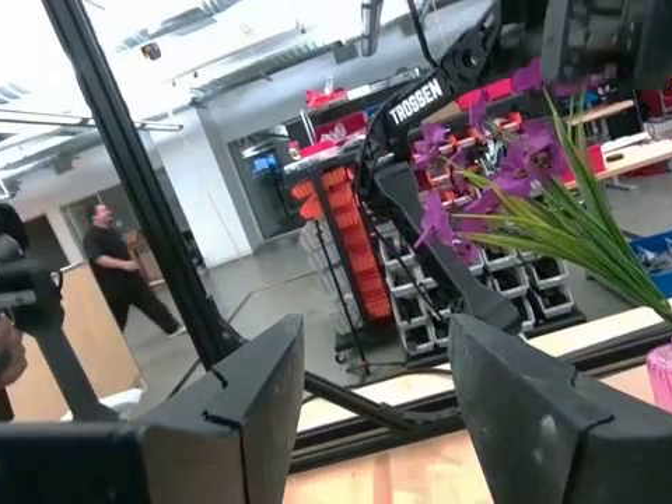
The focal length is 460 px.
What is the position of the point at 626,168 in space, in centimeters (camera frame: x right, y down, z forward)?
(127.2, -36.5, 197.8)

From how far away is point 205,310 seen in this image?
23.82 inches

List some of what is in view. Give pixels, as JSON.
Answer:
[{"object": "person", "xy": [121, 273]}]

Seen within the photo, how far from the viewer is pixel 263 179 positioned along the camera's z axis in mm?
5152

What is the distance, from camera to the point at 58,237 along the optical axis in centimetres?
494.5

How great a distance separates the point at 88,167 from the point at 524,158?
534.5 centimetres

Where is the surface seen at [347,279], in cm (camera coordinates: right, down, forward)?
(6.9, 15.9, 263.6)

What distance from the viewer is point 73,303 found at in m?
2.969

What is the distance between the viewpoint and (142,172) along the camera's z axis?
1.869ft

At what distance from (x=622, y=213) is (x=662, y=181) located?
2.626ft

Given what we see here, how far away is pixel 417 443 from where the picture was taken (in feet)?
2.056

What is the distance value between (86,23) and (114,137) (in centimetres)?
13.9

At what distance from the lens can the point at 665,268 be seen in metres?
2.304

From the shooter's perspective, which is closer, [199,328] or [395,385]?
[199,328]

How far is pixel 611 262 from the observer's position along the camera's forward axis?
0.963ft

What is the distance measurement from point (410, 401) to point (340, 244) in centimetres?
190.3

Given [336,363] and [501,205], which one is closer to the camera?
[501,205]

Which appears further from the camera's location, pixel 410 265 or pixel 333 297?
pixel 333 297
